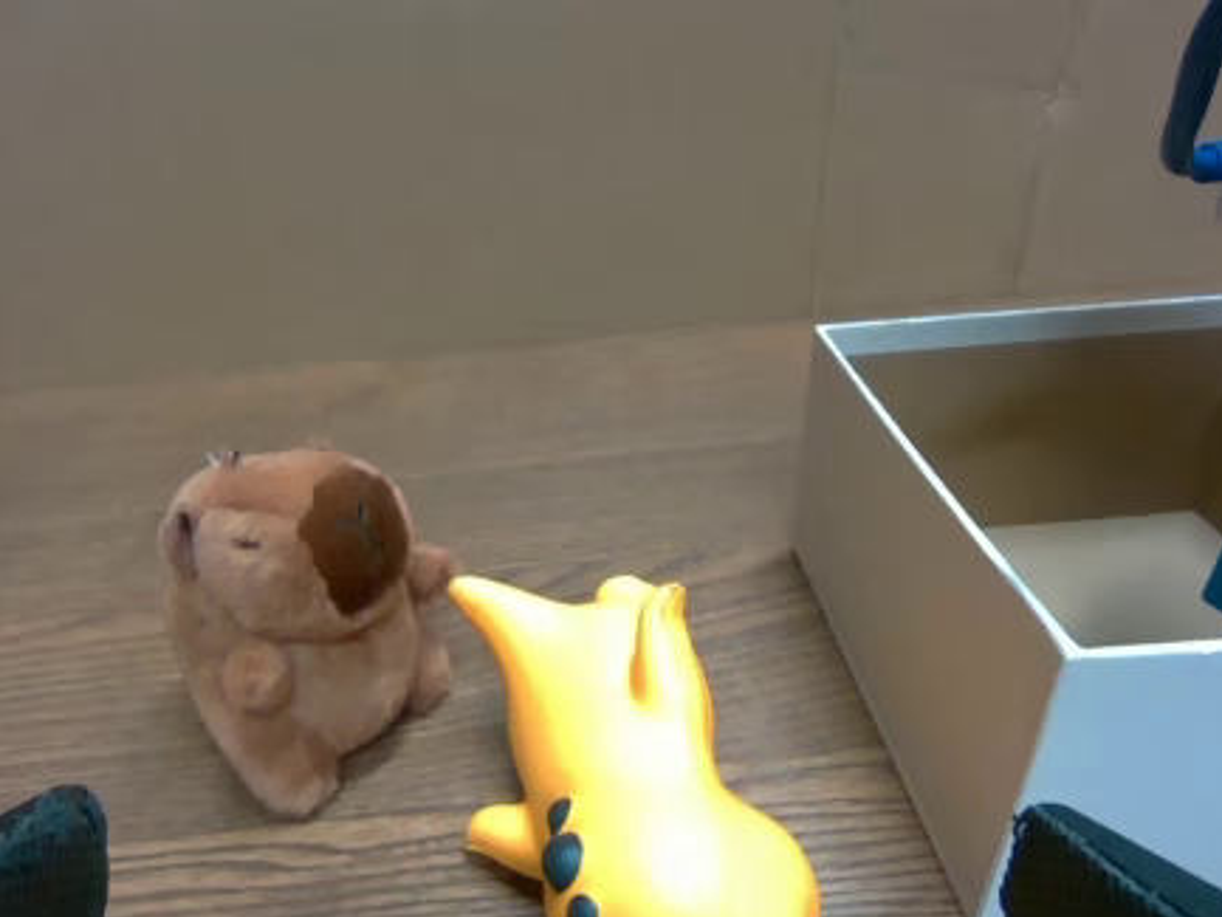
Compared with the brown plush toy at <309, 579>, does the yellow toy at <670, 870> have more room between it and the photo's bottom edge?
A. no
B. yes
A.
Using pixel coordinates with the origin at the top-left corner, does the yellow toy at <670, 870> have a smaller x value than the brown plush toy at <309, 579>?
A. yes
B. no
B.
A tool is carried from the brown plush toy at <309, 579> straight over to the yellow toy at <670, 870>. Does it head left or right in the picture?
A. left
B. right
B.
